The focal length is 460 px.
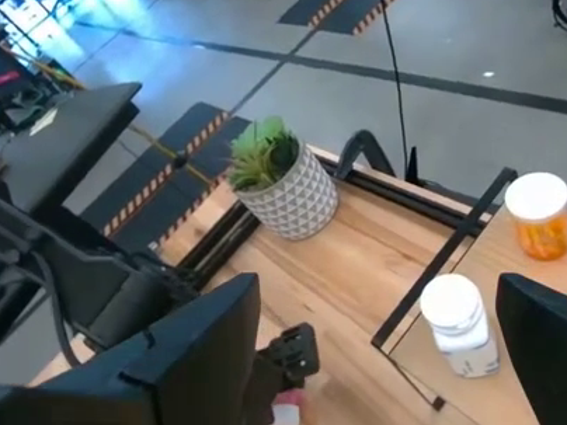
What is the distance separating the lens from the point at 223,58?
3.781m

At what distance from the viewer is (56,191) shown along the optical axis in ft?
3.471

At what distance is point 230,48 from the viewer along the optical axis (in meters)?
3.817

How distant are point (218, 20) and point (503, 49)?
3054 millimetres

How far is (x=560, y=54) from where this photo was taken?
1.864m

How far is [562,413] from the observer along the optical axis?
0.075 metres

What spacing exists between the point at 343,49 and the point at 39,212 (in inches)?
90.99

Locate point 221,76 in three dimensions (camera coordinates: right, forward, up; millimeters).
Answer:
(-467, 3579, 1047)

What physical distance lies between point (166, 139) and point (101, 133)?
2263 millimetres

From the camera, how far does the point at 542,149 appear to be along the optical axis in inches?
63.59

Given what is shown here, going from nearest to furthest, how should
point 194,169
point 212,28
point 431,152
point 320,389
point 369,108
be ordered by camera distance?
point 320,389 < point 431,152 < point 369,108 < point 194,169 < point 212,28

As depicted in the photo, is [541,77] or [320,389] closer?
[320,389]

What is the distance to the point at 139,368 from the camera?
0.212 ft

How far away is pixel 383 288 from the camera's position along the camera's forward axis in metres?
0.605

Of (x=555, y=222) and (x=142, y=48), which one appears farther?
(x=142, y=48)

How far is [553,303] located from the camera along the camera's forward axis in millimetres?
80

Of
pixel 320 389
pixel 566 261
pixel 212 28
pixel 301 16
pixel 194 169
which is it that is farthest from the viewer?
pixel 212 28

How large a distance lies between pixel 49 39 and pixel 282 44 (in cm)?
356.1

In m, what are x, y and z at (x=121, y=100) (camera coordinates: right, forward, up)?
(-0.396, 1.182, 0.278)

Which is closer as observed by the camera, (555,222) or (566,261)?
(555,222)

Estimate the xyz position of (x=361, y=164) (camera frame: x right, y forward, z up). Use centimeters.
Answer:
(13.5, 77.1, 8.2)

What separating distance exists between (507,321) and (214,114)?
3.242 metres

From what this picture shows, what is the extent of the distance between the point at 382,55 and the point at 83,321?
8.365 ft
